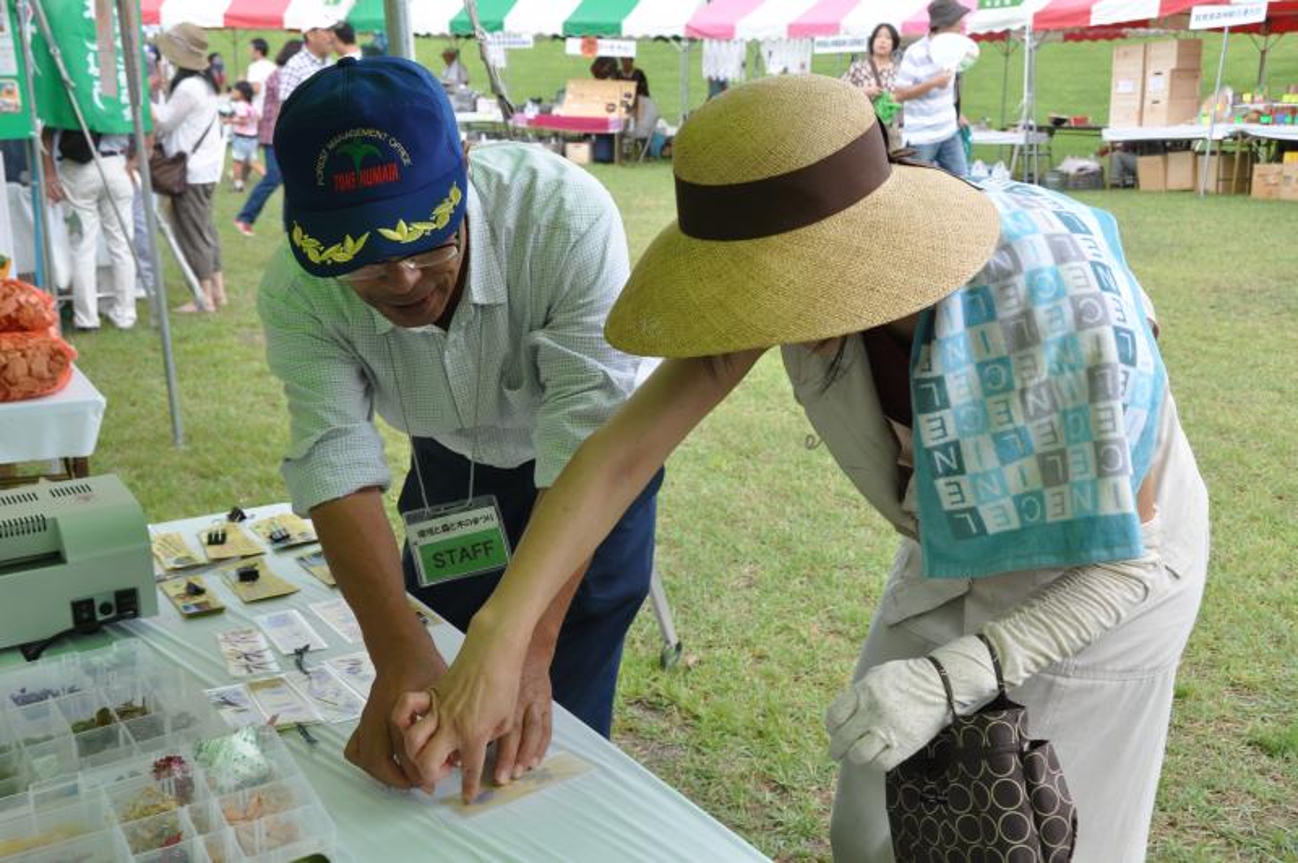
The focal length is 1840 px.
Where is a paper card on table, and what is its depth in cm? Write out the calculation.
Position in the image: (520, 785)
Endpoints: (451, 808), (588, 763)
Size in pixels = sqrt((588 - 451)^2 + (808 - 763)^2) = 144 px
Actual size: about 15.5 cm
Depth = focal length * actual size / size in pixels = 1840 * 15.5 / 144 = 198.1 cm
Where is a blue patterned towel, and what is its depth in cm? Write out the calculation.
Position in the image: (1034, 399)
Endpoints: (1008, 571), (1060, 195)
Size in pixels = sqrt((1060 - 1008)^2 + (571 - 195)^2) = 380 px
Actual size: about 37.3 cm
Depth = focal length * actual size / size in pixels = 1840 * 37.3 / 380 = 180.6 cm
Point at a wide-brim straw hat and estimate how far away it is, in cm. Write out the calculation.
Position in the image: (797, 227)
Endpoints: (631, 273), (975, 188)
Size in pixels = sqrt((975 - 631)^2 + (273 - 188)^2) = 354 px
Actual size: about 33.7 cm
Depth = focal length * actual size / size in pixels = 1840 * 33.7 / 354 = 175.2 cm
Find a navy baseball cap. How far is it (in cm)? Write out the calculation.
Position in the image: (369, 164)
Endpoints: (349, 271), (386, 57)
Size in pixels = sqrt((386 - 349)^2 + (271 - 57)^2) = 217 px
Actual size: about 23.0 cm
Depth = focal length * actual size / size in pixels = 1840 * 23.0 / 217 = 195.0 cm
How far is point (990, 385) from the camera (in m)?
1.81
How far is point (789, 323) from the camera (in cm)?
173.5
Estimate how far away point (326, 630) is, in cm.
236.9
